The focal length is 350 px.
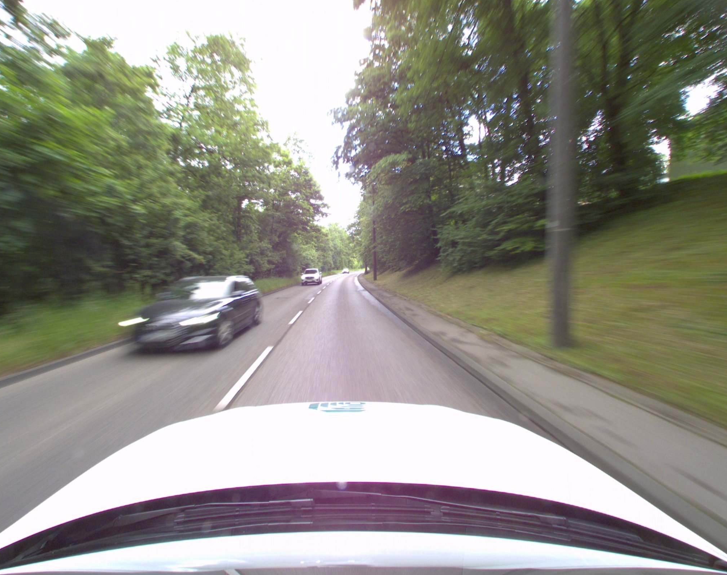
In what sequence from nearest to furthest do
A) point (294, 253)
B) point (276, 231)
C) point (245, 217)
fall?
point (245, 217) → point (276, 231) → point (294, 253)

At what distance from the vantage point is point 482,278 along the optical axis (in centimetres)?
1373

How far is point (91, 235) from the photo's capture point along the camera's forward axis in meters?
9.37

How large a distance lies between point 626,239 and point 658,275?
3295mm

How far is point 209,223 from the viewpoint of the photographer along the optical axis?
1461cm

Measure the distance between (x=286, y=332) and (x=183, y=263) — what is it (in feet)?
28.4

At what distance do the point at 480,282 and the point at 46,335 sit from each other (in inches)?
494

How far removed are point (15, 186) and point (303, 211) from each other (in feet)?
111

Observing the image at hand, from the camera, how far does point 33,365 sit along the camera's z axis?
513 cm

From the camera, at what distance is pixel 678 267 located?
6842mm

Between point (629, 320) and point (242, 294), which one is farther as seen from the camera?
point (242, 294)

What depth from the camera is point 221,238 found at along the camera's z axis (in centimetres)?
1910

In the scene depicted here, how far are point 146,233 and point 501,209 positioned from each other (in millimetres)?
12270

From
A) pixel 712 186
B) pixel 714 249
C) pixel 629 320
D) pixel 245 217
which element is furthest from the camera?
pixel 245 217

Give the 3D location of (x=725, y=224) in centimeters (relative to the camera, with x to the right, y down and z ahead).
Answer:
(714, -127, 761)

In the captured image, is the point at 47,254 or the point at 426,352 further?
the point at 47,254

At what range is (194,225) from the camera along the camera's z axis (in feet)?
46.6

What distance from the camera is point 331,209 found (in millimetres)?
39078

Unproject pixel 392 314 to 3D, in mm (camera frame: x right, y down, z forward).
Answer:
(890, 870, 11921)

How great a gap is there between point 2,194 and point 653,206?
16875 mm

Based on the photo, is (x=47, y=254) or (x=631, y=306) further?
(x=47, y=254)

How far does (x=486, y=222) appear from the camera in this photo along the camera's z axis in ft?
51.5

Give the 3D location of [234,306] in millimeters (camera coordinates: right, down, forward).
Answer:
(-2976, 417, 7785)
